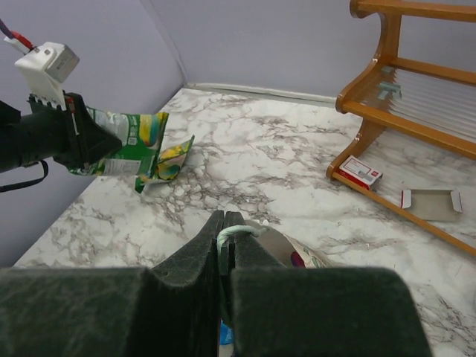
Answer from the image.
[request] Looking at the flat card, how wide is it?
[A] 5.2 cm [B] 3.7 cm [C] 2.6 cm [D] 7.3 cm
[reply] A
[request] From this vantage point, how far off is the flat card?
[A] 152.4 cm [B] 84.8 cm [C] 47.2 cm [D] 273.7 cm
[reply] C
